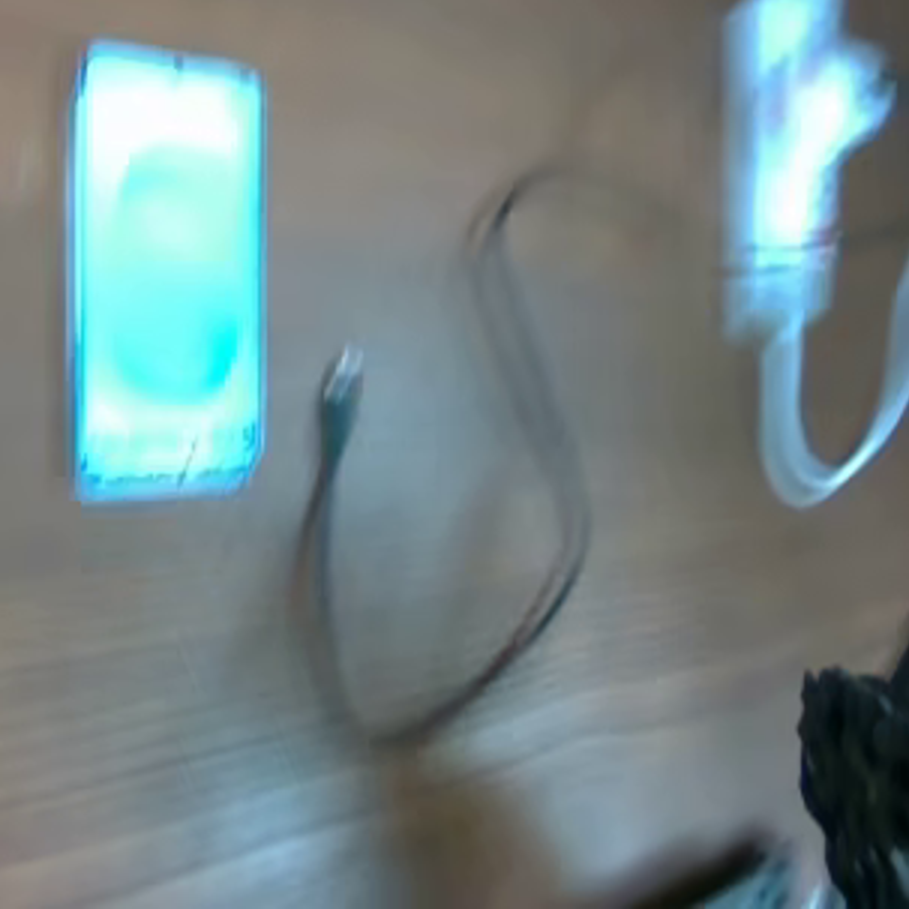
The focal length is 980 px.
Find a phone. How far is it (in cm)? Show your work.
Position in the image: (166, 124)
Edges: (166, 52), (166, 496)
Span in pixels = 496 - 52 = 444 px
True span: about 15.9 cm
Depth = focal length * true span / span in pixels = 980 * 15.9 / 444 = 35.1 cm
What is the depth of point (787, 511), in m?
0.606
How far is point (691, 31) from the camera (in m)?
0.537
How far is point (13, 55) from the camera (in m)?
0.316
